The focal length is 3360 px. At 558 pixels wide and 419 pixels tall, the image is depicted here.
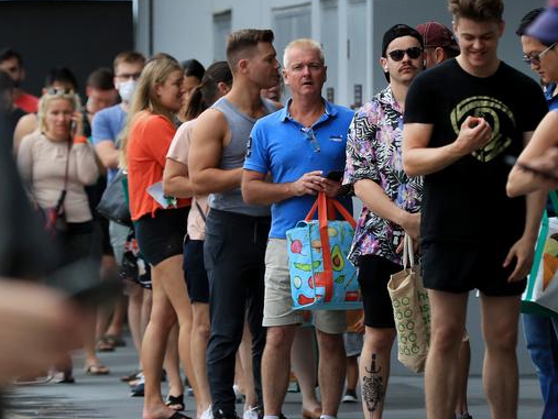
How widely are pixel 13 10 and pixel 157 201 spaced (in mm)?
21408

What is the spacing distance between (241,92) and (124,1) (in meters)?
23.0

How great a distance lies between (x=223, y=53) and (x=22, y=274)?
98.8 feet

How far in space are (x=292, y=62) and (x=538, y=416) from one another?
3.37m

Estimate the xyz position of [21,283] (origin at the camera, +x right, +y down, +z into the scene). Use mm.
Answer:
(-325, 93, 4243)

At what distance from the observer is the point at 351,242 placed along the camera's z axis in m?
18.0

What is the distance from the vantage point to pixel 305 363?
2086cm

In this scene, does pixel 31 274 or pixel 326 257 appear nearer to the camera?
pixel 31 274

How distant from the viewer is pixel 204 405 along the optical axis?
2050 cm

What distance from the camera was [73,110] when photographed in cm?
2582

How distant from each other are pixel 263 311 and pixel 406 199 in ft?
6.58

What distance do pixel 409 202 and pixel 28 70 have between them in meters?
25.4

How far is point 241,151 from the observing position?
19.1m

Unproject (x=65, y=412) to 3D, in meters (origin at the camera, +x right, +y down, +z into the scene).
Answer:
(-1.39, 1.33, 21.94)

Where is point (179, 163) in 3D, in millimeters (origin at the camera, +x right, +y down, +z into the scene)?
(-590, -275, 20033)

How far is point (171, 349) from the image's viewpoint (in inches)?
904

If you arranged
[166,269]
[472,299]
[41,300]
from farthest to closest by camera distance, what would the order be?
[472,299] → [166,269] → [41,300]

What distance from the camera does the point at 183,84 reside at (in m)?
21.6

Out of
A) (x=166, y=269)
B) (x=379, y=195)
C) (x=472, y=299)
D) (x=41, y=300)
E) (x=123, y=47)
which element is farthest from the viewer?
(x=123, y=47)

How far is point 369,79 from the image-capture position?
2514 centimetres

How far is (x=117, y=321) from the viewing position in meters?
32.8

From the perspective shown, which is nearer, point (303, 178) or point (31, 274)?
point (31, 274)

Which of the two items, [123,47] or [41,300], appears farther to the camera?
[123,47]
